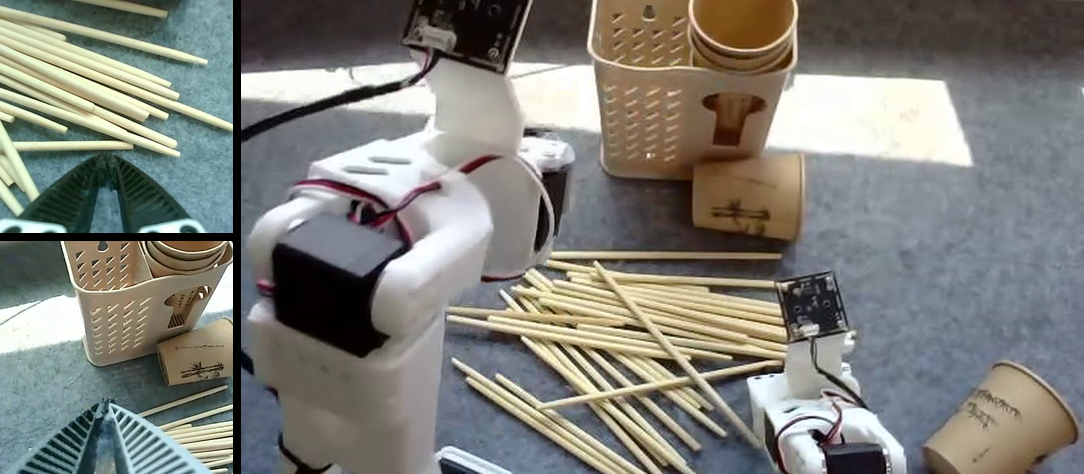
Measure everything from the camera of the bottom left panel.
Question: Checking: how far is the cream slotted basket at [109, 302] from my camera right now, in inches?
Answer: It's 10.3 in away.

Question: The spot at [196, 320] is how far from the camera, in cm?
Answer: The spot at [196, 320] sits about 34.1 cm away.

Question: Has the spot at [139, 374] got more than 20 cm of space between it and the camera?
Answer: yes

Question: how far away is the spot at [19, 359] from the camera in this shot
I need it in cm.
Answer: The spot at [19, 359] sits about 39.3 cm away.

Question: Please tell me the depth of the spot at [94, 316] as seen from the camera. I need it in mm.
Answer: Approximately 276 mm.

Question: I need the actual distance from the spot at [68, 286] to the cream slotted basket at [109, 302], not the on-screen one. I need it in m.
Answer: Looks like 0.197 m.

